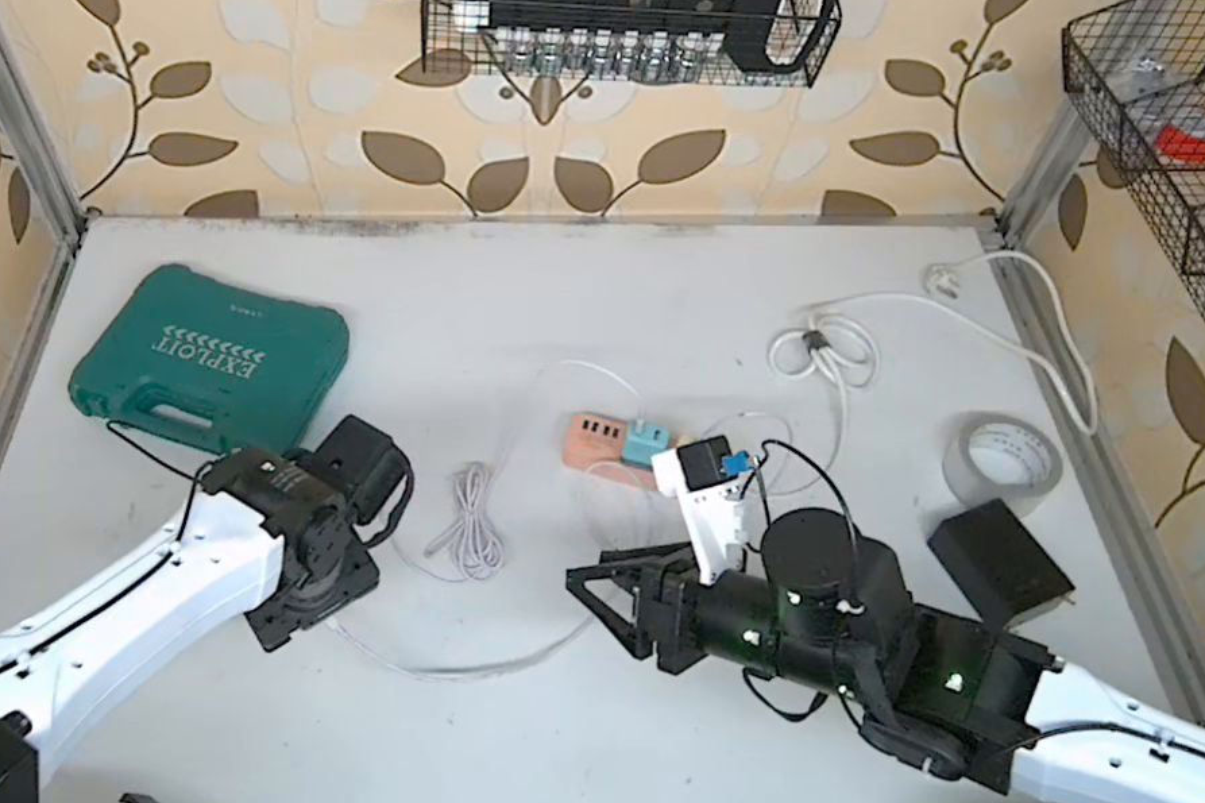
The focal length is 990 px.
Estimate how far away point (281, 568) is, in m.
0.581
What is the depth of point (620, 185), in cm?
123.2
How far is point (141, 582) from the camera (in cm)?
51.3
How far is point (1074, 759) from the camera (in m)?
0.501
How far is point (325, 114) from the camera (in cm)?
114.5
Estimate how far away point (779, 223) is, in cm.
124.0
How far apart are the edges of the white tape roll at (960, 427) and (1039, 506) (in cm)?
10.3
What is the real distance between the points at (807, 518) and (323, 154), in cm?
78.7
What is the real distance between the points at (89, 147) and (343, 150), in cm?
30.6
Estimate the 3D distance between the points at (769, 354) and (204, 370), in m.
0.608
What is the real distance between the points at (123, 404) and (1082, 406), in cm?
104.1
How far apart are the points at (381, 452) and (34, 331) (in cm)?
68.7
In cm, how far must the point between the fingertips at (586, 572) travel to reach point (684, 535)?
10.3
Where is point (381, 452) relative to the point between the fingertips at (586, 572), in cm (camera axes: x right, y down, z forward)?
-14.6, -9.2, -3.4
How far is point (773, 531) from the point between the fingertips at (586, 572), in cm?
18.3
